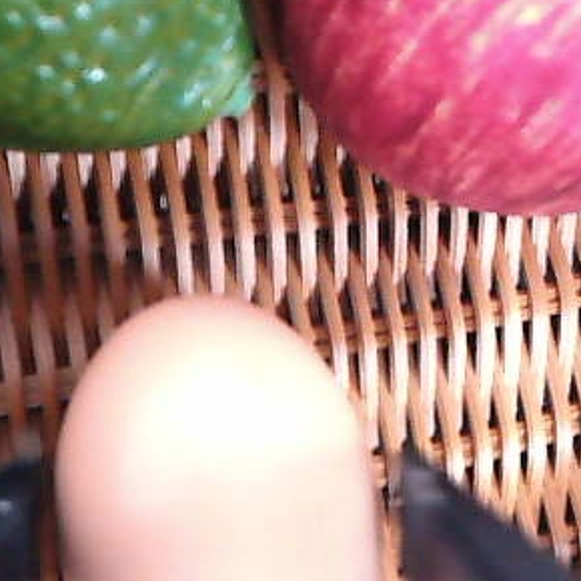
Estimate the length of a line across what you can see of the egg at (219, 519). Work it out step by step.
True size ≈ 4.1 cm
Opposite edges: (60, 530), (376, 509)
Size in pixels = √((376 − 60)² + (530 − 509)²) = 317 px
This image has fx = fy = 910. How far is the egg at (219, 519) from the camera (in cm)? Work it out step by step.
Distance = focal length × true size / size in pixels = 910 × 4.1 / 317 = 11.8 cm
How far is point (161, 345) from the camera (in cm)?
11.4
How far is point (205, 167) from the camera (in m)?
0.146
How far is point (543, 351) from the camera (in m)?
0.159
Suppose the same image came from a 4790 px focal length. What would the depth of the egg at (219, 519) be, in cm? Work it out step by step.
Distance = focal length × true size / size in pixels = 4790 × 4.1 / 317 = 62.0 cm
